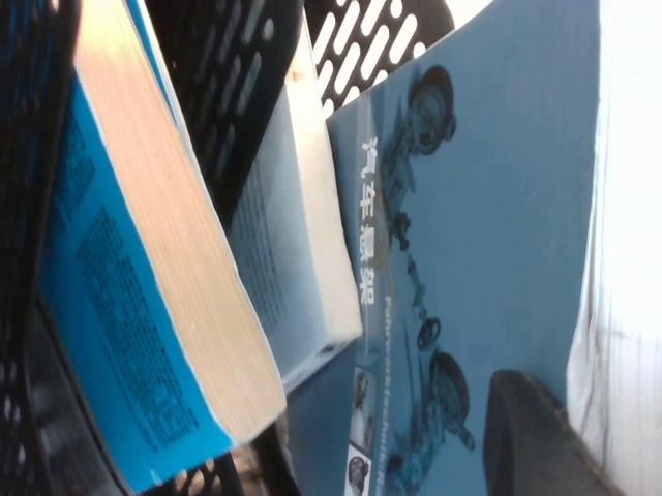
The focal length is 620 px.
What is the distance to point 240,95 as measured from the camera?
0.275 m

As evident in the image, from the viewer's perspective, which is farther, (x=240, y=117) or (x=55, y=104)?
(x=240, y=117)

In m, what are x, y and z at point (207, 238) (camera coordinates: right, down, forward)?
(-0.037, -0.006, 0.195)

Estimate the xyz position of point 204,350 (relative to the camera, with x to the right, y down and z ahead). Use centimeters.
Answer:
(-3.5, 2.7, 18.1)

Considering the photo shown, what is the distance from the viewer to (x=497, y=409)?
0.334 ft

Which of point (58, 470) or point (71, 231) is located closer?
point (71, 231)

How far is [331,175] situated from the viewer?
0.778ft

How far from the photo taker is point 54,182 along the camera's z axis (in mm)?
224

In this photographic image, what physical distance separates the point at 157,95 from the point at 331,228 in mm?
75

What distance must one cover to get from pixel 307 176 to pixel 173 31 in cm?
13.0

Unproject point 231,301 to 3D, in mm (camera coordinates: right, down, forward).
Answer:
(-29, 14, 191)

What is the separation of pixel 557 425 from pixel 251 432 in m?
0.108

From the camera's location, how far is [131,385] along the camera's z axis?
0.218 metres

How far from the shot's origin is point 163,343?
189 mm

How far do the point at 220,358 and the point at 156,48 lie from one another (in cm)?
11.0

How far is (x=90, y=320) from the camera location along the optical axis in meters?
0.234

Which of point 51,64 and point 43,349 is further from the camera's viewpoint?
point 43,349

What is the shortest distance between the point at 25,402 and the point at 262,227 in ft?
0.504

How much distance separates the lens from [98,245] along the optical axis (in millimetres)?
209

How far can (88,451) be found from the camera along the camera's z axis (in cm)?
27.9

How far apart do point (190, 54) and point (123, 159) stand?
0.425ft
